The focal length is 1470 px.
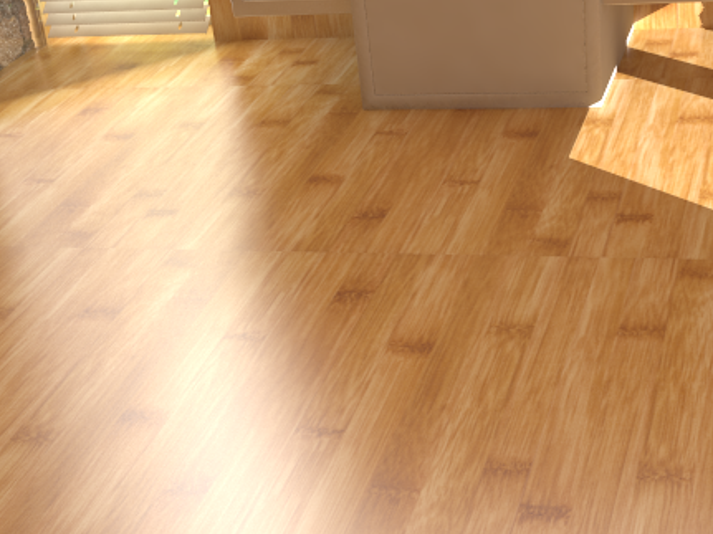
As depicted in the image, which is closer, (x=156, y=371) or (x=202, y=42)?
(x=156, y=371)

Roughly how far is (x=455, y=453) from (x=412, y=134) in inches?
45.3

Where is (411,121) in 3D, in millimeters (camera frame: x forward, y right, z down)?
(2918, 107, -283)

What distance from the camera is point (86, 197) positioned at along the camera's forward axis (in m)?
2.74

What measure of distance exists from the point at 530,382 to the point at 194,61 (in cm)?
174

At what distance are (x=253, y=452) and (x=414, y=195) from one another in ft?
2.72

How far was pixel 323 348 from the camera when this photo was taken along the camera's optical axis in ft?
6.88

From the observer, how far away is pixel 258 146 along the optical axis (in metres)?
2.89

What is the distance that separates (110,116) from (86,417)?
50.8 inches

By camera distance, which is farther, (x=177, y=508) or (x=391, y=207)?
(x=391, y=207)

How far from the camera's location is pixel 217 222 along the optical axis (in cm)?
256

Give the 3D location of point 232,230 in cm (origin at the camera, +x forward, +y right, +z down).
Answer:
(252, -21, -6)

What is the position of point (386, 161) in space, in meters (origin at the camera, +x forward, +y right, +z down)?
(2.74, 0.05, -0.19)

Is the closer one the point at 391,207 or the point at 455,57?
the point at 391,207

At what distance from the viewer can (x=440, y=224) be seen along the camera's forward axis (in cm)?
245

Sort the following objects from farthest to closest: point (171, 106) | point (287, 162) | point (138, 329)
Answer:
1. point (171, 106)
2. point (287, 162)
3. point (138, 329)

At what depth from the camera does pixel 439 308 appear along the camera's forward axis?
2.17 meters

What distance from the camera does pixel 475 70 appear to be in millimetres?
2907

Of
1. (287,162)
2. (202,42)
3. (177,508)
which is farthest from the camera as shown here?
(202,42)

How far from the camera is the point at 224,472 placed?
71.9 inches

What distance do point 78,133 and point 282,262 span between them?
2.89ft

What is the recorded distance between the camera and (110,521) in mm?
1753

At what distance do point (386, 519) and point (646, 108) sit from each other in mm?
1390
